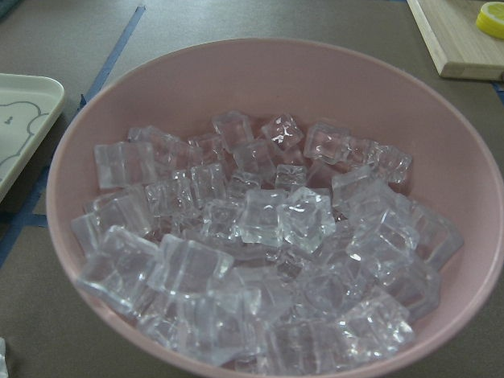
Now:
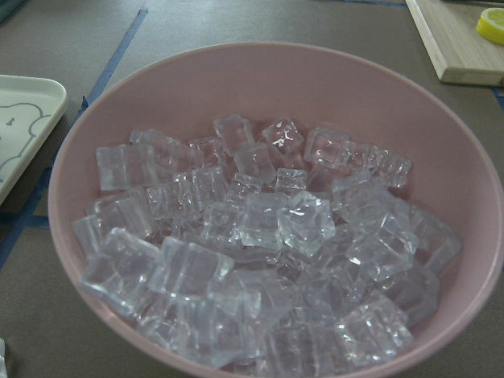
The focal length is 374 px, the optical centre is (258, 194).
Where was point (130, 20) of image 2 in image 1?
[128, 17]
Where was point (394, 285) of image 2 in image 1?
[394, 281]
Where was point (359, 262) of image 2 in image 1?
[359, 258]
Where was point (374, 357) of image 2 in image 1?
[376, 353]
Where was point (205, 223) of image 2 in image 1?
[205, 221]
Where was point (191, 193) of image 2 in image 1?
[190, 190]
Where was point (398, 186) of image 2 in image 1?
[399, 181]
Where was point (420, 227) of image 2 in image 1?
[421, 222]
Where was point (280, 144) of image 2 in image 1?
[280, 140]
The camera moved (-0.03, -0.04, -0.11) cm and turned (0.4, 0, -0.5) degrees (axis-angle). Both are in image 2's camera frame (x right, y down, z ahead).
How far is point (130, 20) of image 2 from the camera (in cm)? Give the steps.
Match in image 1: (128, 17)
Lens distortion: small
Without the rotation = (128, 17) rotated by (-0.4, 0, 0.5) degrees = (130, 19)
Disparity in y = 19 - 20 = -1 px, too small to triangulate
Estimated depth ≈ 44.5 cm
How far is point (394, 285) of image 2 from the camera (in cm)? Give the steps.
Match in image 1: (394, 281)
Lens distortion: small
Without the rotation = (394, 281) rotated by (-0.4, 0, 0.5) degrees = (393, 285)
Disparity in x = 393 - 394 = -1 px, too small to triangulate
Estimated depth ≈ 17.2 cm
